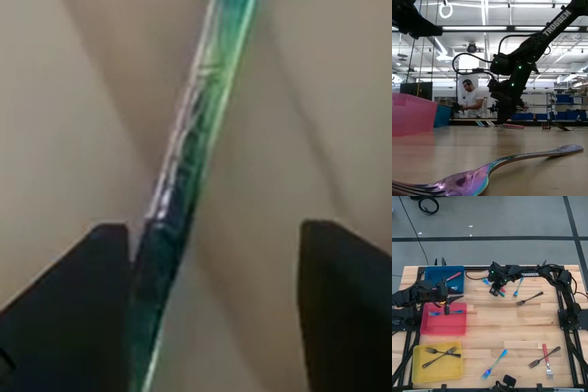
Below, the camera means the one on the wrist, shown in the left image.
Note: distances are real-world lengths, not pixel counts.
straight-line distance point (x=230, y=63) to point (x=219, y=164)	1.4 centimeters
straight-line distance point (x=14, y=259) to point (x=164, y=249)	2.0 centimeters
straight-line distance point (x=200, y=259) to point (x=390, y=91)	3.5 centimeters
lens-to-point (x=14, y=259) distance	12.1 centimeters
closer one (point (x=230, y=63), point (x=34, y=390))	point (x=34, y=390)
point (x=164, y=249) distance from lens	12.0 centimeters
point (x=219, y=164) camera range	12.1 centimeters
